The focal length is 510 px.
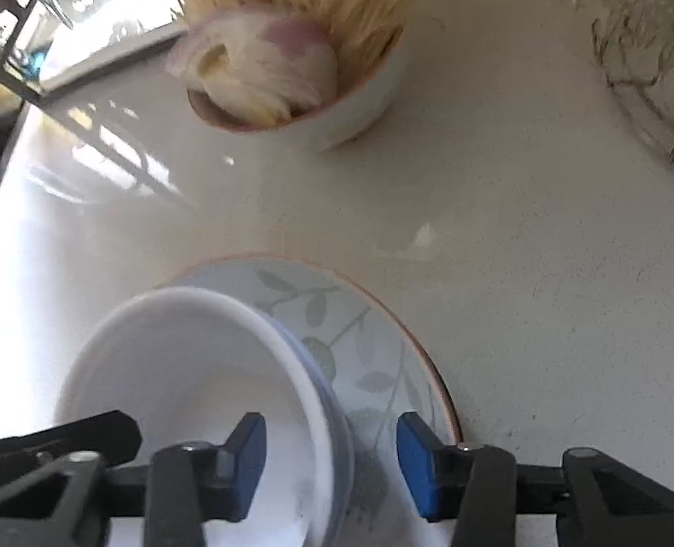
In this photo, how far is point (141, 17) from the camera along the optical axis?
14.93 inches

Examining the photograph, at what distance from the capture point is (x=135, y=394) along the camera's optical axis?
16.2cm

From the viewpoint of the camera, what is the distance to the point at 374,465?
7.14 inches

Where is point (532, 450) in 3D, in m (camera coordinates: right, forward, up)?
(0.081, 0.188, -0.072)

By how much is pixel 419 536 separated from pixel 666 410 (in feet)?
0.372

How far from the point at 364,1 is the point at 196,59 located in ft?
0.248

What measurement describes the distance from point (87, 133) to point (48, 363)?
190 millimetres

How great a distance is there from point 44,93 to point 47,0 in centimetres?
9.4

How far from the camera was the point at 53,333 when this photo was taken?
1.026ft

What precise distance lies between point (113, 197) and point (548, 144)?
0.279 meters

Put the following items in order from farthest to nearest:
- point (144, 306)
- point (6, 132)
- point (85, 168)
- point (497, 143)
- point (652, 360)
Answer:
1. point (6, 132)
2. point (85, 168)
3. point (497, 143)
4. point (652, 360)
5. point (144, 306)

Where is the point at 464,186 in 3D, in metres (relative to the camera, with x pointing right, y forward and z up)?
(0.061, 0.239, 0.042)

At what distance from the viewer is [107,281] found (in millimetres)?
307

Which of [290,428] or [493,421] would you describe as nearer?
[290,428]

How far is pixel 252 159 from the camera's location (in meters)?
0.293

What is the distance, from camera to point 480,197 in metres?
0.233

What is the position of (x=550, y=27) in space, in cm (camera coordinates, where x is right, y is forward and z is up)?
(12.2, 25.0, 14.2)

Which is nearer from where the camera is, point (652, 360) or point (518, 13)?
point (652, 360)

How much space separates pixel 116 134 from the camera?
0.356m

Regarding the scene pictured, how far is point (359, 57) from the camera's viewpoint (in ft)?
0.664

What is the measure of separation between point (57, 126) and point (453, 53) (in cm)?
34.6

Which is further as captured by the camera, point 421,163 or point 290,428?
point 421,163

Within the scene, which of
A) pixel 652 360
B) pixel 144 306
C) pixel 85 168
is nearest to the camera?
pixel 144 306
